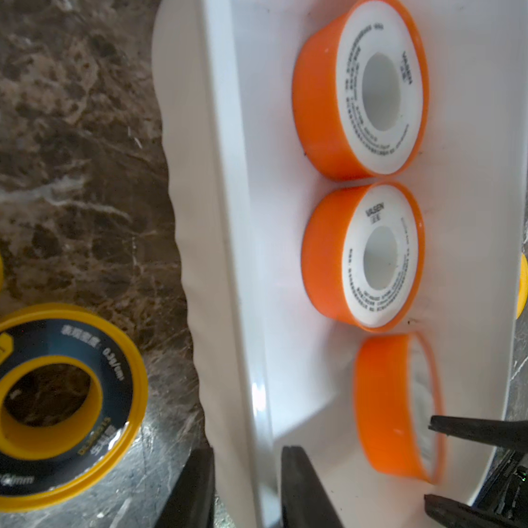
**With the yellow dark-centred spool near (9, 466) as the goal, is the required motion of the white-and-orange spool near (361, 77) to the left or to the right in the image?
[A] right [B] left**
B

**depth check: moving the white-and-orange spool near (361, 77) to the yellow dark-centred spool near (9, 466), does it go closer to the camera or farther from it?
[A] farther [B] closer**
B

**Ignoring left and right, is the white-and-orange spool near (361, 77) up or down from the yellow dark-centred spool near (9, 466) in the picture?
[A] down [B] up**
B

